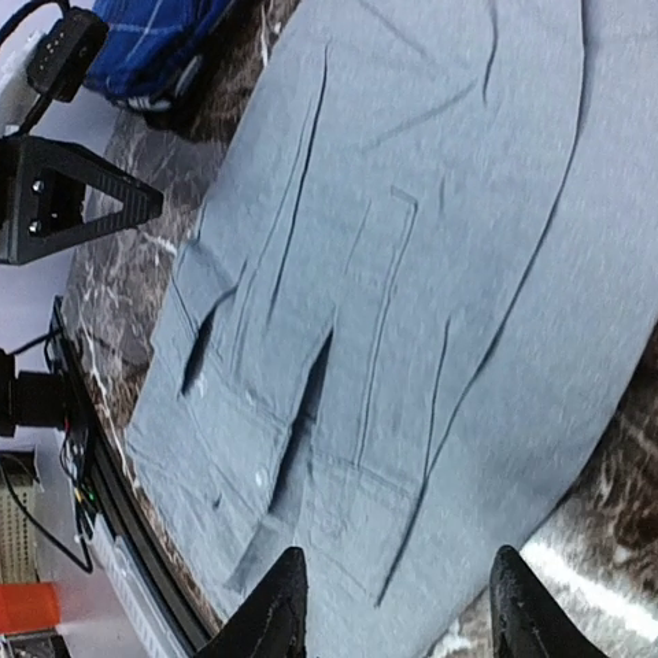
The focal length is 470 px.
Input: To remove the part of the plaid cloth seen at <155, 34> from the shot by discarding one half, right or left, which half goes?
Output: left
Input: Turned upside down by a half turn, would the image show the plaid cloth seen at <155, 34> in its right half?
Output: yes
